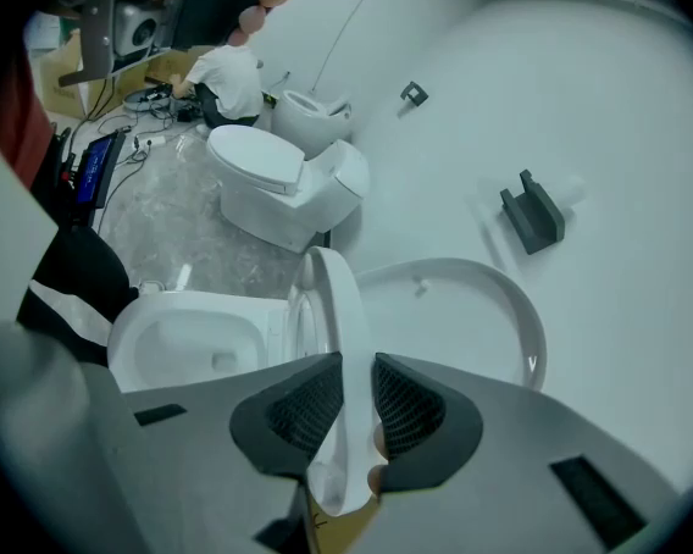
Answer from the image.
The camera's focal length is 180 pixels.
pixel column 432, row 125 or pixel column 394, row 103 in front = pixel column 432, row 125
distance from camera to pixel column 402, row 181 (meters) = 0.759
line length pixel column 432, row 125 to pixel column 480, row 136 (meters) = 0.320
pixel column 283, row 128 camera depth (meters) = 1.159
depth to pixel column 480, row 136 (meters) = 0.453
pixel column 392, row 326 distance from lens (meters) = 0.353
